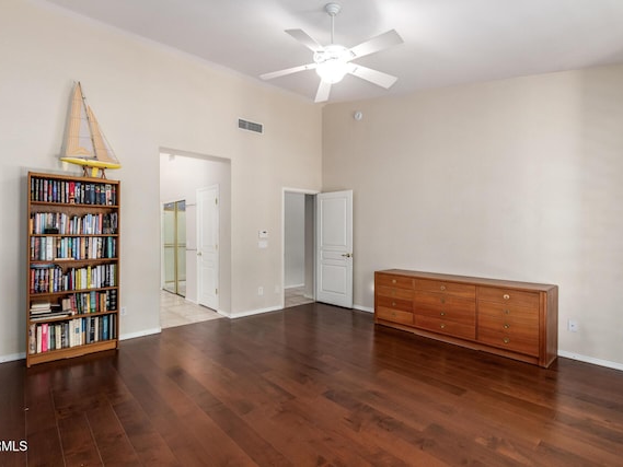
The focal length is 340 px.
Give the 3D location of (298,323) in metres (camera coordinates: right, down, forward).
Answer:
(-0.20, 1.33, 5.08)

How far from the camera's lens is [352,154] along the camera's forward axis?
6.01 m

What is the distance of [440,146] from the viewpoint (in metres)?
4.97

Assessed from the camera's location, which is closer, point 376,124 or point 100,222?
point 100,222

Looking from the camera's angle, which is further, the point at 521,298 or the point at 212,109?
the point at 212,109

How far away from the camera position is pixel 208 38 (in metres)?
3.93

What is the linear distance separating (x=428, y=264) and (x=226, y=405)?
349cm

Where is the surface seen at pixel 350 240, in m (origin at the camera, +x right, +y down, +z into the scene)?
(0.67, 0.11, 5.96)

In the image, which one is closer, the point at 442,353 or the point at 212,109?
the point at 442,353

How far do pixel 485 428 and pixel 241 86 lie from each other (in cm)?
512

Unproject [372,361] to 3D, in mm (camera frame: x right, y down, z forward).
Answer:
(649, 1364, 3685)

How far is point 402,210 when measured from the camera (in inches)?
212

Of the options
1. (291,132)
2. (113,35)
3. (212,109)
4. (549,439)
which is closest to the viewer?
(549,439)

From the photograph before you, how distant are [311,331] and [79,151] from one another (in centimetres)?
350

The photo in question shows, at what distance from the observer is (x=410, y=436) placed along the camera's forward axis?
2352 mm

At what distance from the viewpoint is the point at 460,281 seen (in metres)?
4.25

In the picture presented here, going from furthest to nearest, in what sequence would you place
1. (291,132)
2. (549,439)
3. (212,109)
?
(291,132) > (212,109) > (549,439)

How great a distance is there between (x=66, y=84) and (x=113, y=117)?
535mm

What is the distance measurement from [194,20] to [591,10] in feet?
11.9

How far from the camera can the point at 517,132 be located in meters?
4.28

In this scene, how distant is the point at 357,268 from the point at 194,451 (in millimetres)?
4187

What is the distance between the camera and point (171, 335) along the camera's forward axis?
14.5 feet

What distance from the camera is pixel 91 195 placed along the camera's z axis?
371cm
